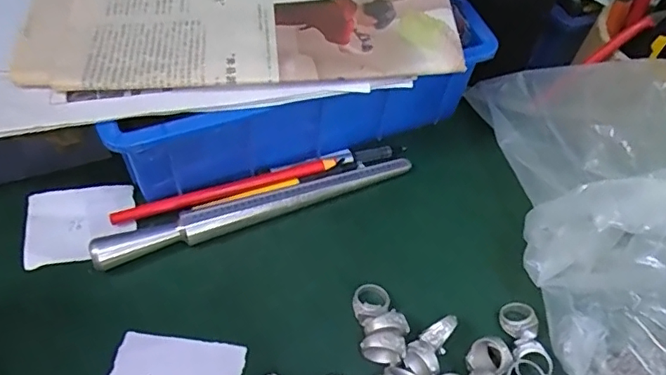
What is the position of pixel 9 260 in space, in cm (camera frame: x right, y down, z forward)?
(-21.8, 4.9, 35.3)

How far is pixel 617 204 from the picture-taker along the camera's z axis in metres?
0.28

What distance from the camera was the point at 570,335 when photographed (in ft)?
1.04

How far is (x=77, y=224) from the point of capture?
0.38 metres

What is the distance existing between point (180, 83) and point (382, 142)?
0.572 ft

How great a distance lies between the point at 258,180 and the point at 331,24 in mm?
124

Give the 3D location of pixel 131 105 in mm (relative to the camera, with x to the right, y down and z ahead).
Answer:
(-127, -51, 329)

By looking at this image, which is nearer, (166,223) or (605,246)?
(605,246)

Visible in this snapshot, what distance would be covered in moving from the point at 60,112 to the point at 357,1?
208mm

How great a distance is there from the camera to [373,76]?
1.112 feet

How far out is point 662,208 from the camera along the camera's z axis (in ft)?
0.88

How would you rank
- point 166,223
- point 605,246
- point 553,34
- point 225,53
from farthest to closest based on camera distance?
point 553,34 → point 166,223 → point 225,53 → point 605,246

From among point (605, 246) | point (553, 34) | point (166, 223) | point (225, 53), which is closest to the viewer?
point (605, 246)

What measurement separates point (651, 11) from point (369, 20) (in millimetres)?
198

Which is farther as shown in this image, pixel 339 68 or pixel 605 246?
pixel 339 68

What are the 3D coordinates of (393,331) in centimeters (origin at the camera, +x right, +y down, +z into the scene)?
(3.8, 9.1, 33.2)

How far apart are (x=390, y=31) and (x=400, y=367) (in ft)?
0.72

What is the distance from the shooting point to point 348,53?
344 millimetres

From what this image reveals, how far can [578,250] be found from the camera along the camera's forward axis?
0.31 metres

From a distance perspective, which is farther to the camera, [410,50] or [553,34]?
[553,34]

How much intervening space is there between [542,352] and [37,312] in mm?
325

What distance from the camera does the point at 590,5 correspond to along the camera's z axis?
0.44 meters

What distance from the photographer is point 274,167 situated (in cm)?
40.5
